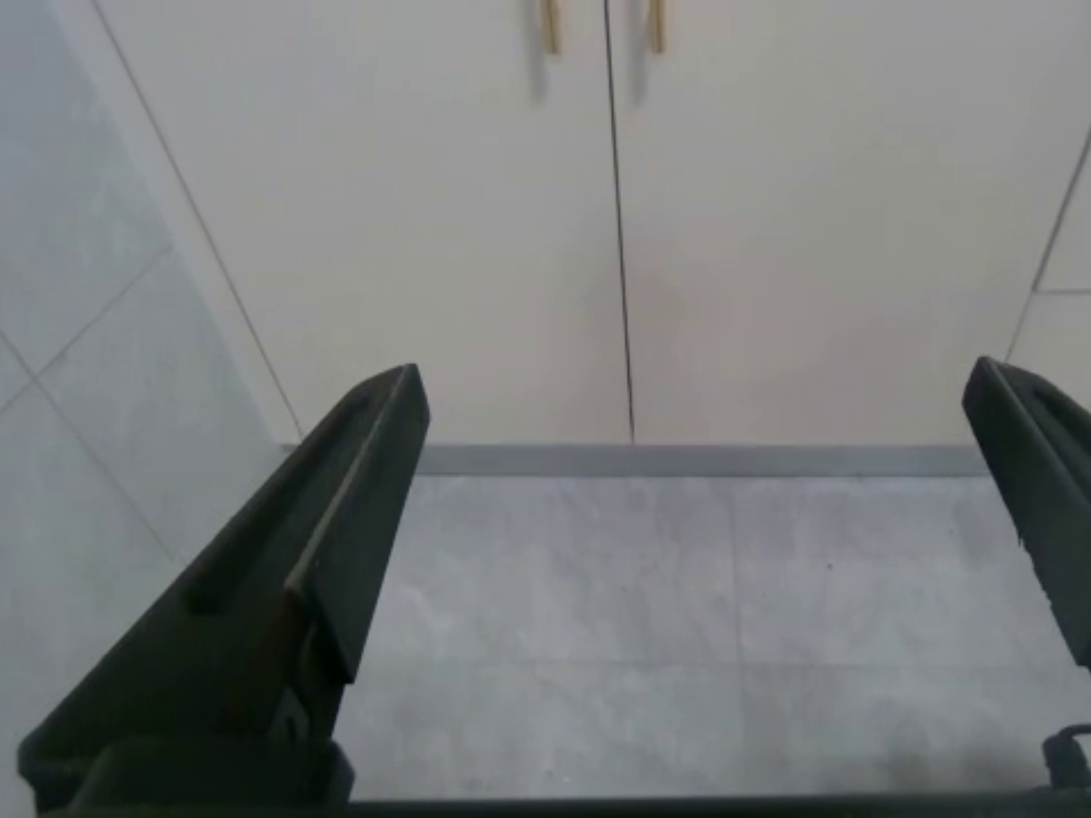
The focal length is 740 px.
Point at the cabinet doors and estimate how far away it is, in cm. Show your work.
Pixel: (830, 205)
Opposite edges: (623, 222), (1055, 222)
Size in the image = 1055 - 623 = 432 px
Real size ≈ 42.1 cm
Depth = focal length · real size / size in the image = 740 · 42.1 / 432 = 72.1 cm
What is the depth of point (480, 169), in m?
0.691
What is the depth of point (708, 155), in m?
0.676
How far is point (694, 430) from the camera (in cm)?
93.5
